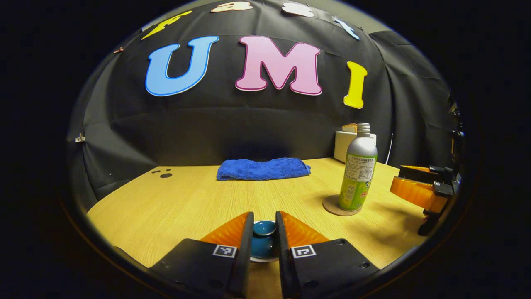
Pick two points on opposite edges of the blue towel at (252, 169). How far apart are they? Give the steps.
Actual size ≈ 33.4 cm
Endpoints: (218, 170), (310, 168)
Size in the image = sqrt((310 - 218)^2 + (170 - 168)^2) = 92 px
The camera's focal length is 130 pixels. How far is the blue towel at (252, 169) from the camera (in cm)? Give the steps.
Distance from the camera = focal length * actual size / size in the image = 130 * 33.4 / 92 = 47.2 cm
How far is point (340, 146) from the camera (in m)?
0.631
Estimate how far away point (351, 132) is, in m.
0.564
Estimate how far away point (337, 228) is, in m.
0.178
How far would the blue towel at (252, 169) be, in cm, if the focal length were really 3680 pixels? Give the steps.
Distance from the camera = focal length * actual size / size in the image = 3680 * 33.4 / 92 = 1336.0 cm
